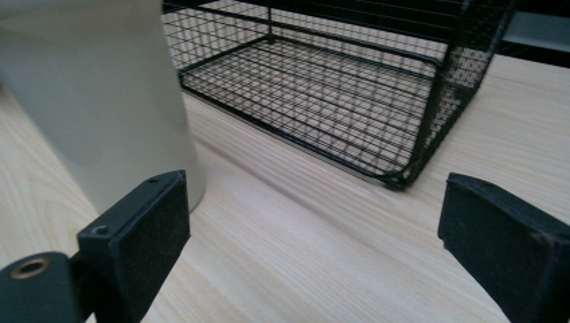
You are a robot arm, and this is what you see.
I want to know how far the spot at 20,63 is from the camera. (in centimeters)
12.0 cm
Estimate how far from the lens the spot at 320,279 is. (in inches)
6.9 in
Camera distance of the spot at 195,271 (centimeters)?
18.1 cm
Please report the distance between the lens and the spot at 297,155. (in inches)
10.3 in
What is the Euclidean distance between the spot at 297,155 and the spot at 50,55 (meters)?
0.183 m
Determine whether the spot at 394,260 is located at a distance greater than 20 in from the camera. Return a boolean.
False
